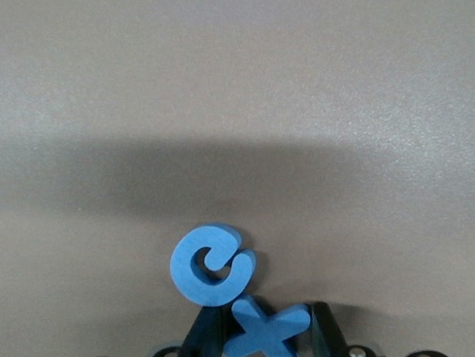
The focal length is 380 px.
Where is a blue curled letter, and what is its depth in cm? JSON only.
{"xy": [209, 293], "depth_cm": 14.8}
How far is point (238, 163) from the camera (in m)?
0.151
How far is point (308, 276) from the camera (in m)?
0.153
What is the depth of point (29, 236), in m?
0.156
